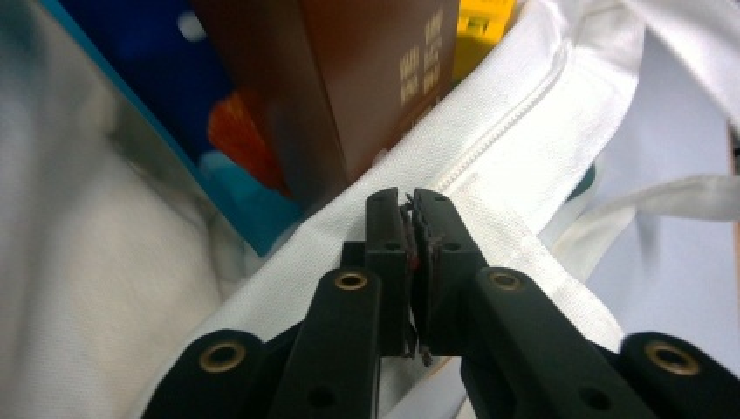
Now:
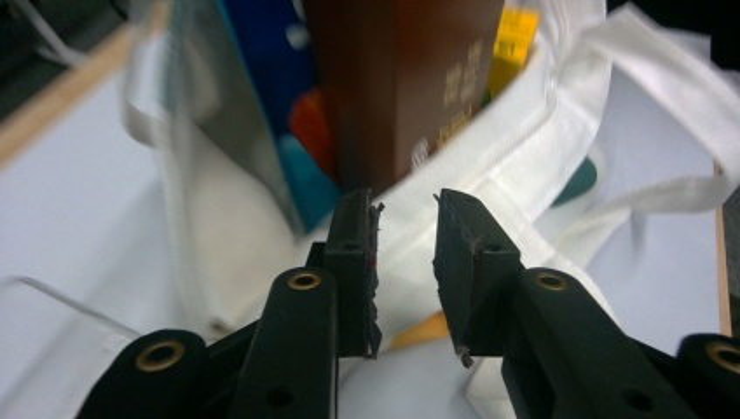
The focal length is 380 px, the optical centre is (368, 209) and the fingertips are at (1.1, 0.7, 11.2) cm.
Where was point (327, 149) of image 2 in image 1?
[265, 160]
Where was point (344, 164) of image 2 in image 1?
[289, 174]
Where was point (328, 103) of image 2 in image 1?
[251, 107]
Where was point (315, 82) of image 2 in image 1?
[231, 86]
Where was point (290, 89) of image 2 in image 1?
[196, 94]
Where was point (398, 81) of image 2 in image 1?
[328, 79]
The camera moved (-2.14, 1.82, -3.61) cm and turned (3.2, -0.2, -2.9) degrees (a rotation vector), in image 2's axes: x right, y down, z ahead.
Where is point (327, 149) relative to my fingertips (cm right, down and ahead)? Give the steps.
Same point in image 1: (265, 160)
Lens distortion: small
Corrected for the turn = (265, 160) rotated by (-3.2, 0.2, 2.9) degrees = (269, 176)
Parallax in x = 269 - 327 = -58 px
Pixels from centre = 269 - 368 = -99 px
Depth = (focal length * move right - pixels from centre * move ahead) / parallax = (380 * (-2.14) - (-99) * (-3.61)) / (-58) = (-813.2 - 357.39) / (-58) = -1170.59 / (-58) = 20.2 cm
Right of the camera = (x - centre x) * depth / focal length = (327 - 368) * 20.2 / 380 = -2.2 cm
Down from the camera = (y - centre y) * depth / focal length = (149 - 209) * 20.2 / 380 = -3.2 cm
From the fingertips = (right, down, depth) - fingertips = (-2.2, -3.2, 20.2) - (1.1, 0.7, 11.2) = (-3.3, -3.9, 9.0) cm
Would closing now pinch that exact spot? no
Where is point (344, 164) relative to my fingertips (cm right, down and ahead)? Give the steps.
Same point in image 1: (289, 174)
Lens distortion: small
Corrected for the turn = (289, 174) rotated by (-3.2, 0.2, 2.9) degrees = (292, 191)
Parallax in x = 292 - 344 = -52 px
Pixels from centre = 292 - 368 = -76 px
Depth = (focal length * move right - pixels from centre * move ahead) / parallax = (380 * (-2.14) - (-76) * (-3.61)) / (-52) = (-813.2 - 274.36) / (-52) = -1087.56 / (-52) = 20.9 cm
Right of the camera = (x - centre x) * depth / focal length = (344 - 368) * 20.9 / 380 = -1.3 cm
Down from the camera = (y - centre y) * depth / focal length = (164 - 209) * 20.9 / 380 = -2.5 cm
From the fingertips = (right, down, depth) - fingertips = (-1.3, -2.5, 20.9) - (1.1, 0.7, 11.2) = (-2.4, -3.2, 9.7) cm
Would closing now pinch that exact spot? no
